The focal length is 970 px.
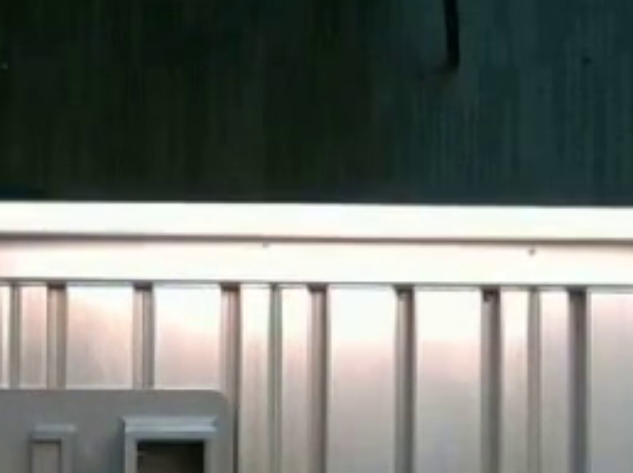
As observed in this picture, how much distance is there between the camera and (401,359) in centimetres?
45.6

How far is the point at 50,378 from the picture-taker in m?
0.426

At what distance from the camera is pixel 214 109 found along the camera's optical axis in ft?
4.181

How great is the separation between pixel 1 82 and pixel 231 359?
2.999 feet

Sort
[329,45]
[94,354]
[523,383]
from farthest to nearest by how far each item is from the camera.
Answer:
[329,45], [523,383], [94,354]

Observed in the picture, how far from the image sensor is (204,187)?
1262mm

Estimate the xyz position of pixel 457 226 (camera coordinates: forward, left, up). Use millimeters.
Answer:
(464, -63, 4)

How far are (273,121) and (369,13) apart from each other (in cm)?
18.9

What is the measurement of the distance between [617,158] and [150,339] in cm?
103.5

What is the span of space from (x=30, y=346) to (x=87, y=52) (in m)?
0.897

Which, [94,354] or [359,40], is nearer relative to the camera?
[94,354]

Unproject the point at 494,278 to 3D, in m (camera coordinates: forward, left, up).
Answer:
(0.466, -0.080, -0.020)

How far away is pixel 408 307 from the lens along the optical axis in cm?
46.2

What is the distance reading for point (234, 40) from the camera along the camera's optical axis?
1287 mm

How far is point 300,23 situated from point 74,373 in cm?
94.3

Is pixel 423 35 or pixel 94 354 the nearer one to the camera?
pixel 94 354

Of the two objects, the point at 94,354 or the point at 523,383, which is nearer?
the point at 94,354

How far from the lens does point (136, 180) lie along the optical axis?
49.20 inches

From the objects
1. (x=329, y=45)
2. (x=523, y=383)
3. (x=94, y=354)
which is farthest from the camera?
(x=329, y=45)

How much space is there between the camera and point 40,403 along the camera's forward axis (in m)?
0.413

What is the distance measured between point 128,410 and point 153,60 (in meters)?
0.912

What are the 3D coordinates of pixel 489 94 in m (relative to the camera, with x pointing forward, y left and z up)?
(1.334, -0.218, 0.182)

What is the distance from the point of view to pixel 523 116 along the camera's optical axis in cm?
133.9
